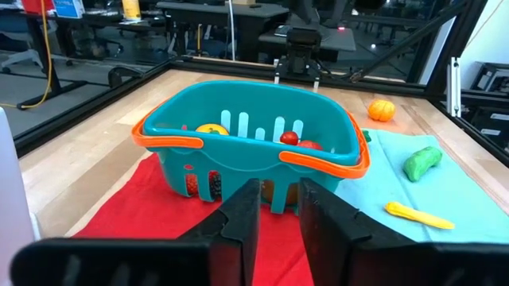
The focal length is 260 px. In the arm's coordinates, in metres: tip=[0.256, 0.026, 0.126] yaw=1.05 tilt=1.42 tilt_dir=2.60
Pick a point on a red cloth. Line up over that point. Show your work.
Red cloth: pixel (145, 213)
Spot straight below the gripper: below the image
Offset right in the image ≈ -0.118 m
Offset up in the image ≈ 0.119 m
Image right, in the arm's axes = (cos(yaw), sin(yaw)) = (cos(1.05), sin(1.05)) = (0.498, 0.867)
Image up, in the arm's axes = (-sin(yaw), cos(yaw)) = (-0.867, 0.498)
Move = offset right · image right + offset up · image up = -0.118 · (0.498, 0.867) + 0.119 · (-0.867, 0.498) = (-0.162, -0.043) m
Target = tip + move = (0.256, 0.026) + (-0.162, -0.043) = (0.094, -0.017) m
Distance to move = √((-0.162)² + (-0.043)²) = 0.168 m
Lined up to begin with (within 0.02 m)? 0.168 ≥ 0.02, so no
